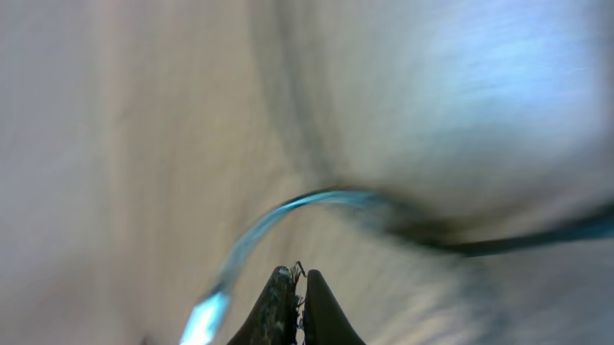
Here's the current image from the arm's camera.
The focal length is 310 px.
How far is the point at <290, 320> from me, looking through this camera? 65 mm
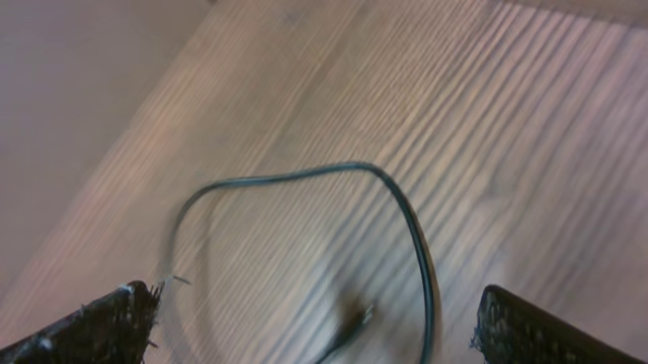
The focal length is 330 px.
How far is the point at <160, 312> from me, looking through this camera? 243 mm
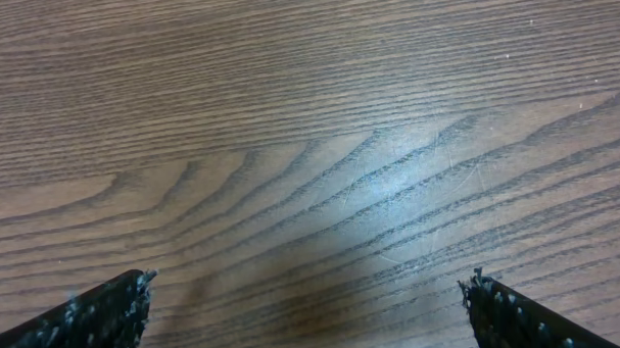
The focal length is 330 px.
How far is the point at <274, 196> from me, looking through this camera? 162 mm
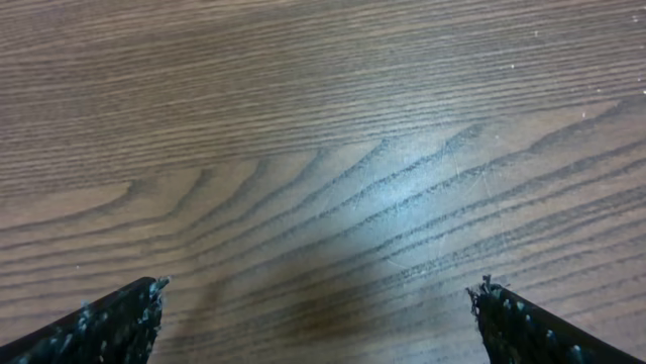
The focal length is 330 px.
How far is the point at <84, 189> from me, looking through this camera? 175 mm
